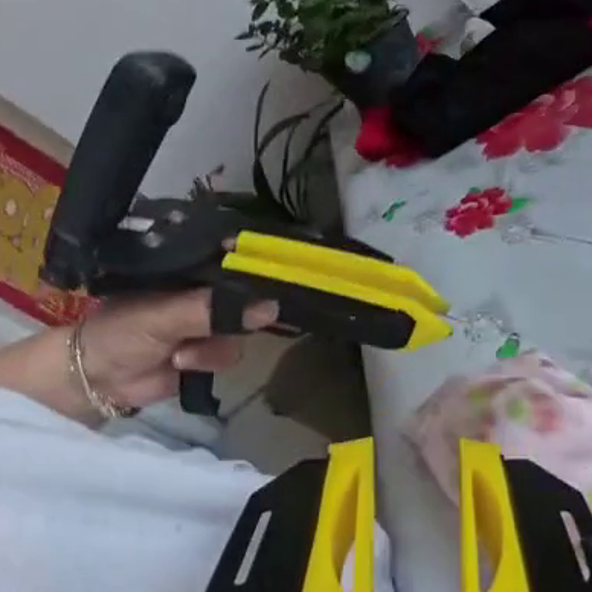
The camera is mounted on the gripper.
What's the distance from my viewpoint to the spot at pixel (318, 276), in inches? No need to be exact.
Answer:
7 inches
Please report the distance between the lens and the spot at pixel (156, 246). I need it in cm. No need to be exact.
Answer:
19 centimeters
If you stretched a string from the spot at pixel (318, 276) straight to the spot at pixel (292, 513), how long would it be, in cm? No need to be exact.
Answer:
11 centimeters
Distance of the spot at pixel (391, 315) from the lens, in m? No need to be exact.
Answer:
0.18 meters
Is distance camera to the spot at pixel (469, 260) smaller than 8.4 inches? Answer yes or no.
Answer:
no
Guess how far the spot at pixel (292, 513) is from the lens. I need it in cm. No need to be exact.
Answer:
9 centimeters
